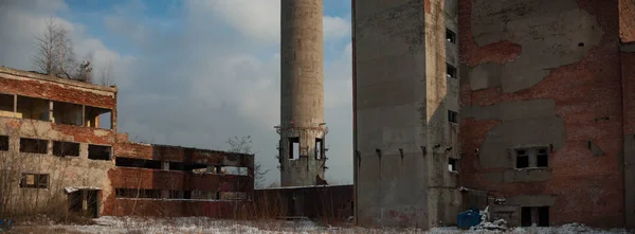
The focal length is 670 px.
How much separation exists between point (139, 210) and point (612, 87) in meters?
24.0

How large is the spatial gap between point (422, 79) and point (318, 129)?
22.6m

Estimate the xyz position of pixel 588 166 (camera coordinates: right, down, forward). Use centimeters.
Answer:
(1119, 205, 2756)

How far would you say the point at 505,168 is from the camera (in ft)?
97.8

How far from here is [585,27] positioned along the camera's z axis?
92.9 ft

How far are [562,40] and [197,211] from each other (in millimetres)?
22033

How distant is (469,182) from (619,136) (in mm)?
6916

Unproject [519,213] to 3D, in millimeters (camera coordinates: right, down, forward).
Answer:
(8677, 4145, 28781)

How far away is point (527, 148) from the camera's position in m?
29.3

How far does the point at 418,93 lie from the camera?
29750mm

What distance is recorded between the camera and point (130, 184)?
35906 mm

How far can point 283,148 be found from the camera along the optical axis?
172 feet

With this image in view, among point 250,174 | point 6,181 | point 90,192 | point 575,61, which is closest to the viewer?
point 6,181

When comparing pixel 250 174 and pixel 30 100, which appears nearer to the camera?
pixel 30 100

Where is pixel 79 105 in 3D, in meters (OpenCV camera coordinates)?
(-12.32, -0.60, 34.69)

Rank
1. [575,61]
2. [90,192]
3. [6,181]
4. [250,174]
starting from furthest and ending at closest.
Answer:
1. [250,174]
2. [90,192]
3. [575,61]
4. [6,181]

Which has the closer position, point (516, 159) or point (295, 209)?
point (516, 159)

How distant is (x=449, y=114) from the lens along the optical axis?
31.2 metres

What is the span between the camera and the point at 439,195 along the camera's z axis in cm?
2927

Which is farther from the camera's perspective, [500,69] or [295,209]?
[295,209]

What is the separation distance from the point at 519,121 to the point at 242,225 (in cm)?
1296

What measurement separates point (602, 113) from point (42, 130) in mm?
25240

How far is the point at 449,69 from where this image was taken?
32062 mm
